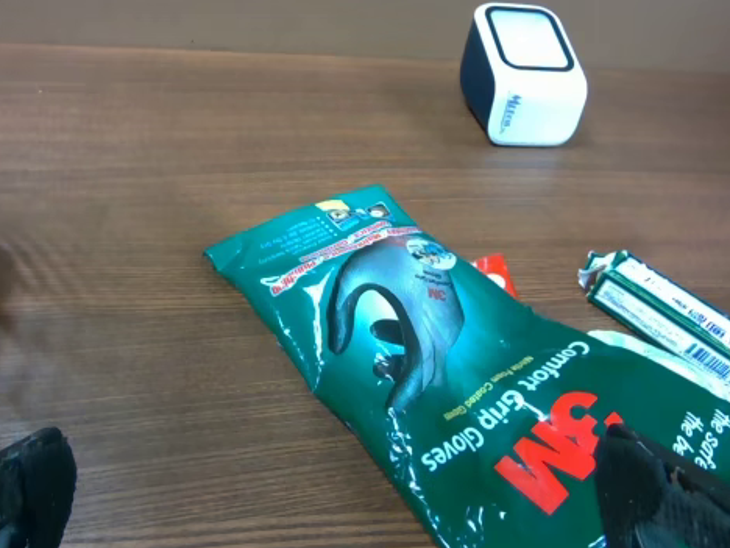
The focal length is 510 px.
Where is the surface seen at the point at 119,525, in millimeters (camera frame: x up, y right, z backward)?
(-106, -104, -207)

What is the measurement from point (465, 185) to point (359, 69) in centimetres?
22.7

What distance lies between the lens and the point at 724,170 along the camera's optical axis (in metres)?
0.496

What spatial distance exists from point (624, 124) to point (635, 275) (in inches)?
11.63

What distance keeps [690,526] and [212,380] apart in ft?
0.756

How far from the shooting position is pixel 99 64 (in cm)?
50.4

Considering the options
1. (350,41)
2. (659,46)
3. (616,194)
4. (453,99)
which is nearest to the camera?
(616,194)

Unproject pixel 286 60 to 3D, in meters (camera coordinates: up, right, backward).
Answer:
(0.239, -0.089, -0.560)

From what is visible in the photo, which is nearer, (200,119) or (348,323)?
(348,323)

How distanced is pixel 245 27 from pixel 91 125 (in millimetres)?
221

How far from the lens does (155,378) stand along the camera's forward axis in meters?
0.258

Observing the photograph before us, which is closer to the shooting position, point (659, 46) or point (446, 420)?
point (446, 420)

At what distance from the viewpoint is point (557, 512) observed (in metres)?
0.203

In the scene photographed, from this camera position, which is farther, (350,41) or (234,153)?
(350,41)

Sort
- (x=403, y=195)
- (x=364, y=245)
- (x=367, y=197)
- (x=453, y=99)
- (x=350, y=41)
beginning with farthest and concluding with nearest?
(x=350, y=41), (x=453, y=99), (x=403, y=195), (x=367, y=197), (x=364, y=245)

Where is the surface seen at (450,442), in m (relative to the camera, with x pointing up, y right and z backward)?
(-0.074, 0.037, -0.225)

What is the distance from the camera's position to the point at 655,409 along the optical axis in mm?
227

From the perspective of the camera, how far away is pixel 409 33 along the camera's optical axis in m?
0.587

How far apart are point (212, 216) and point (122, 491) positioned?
19.6cm

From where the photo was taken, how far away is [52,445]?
3.31 inches

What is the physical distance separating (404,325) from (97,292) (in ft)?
0.603

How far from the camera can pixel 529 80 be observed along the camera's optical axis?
0.445 meters

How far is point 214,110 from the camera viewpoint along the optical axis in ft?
1.524
